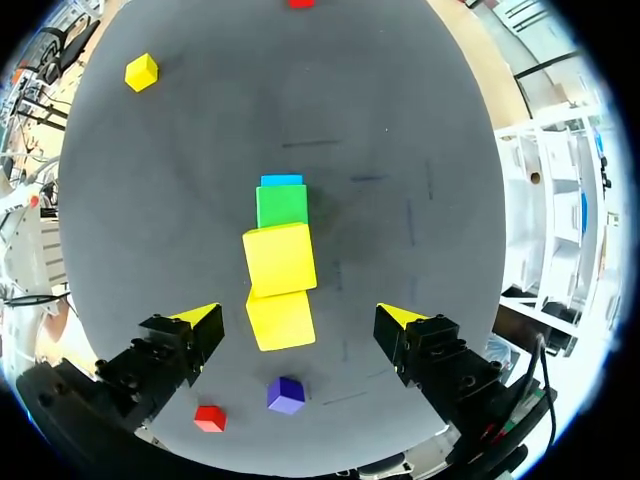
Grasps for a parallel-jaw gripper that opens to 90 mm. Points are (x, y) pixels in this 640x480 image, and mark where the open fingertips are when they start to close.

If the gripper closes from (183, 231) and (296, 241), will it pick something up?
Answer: No

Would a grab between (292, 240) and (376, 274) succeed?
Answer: No

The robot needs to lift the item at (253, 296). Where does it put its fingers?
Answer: [[236, 276], [326, 272]]

